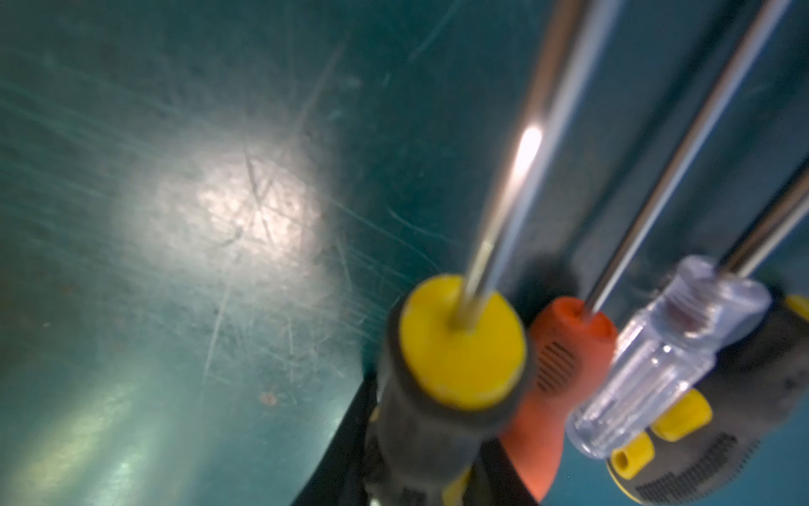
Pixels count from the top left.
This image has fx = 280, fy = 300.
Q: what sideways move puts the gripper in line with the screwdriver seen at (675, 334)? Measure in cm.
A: 7 centimeters right
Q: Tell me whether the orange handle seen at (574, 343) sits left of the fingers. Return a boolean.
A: false
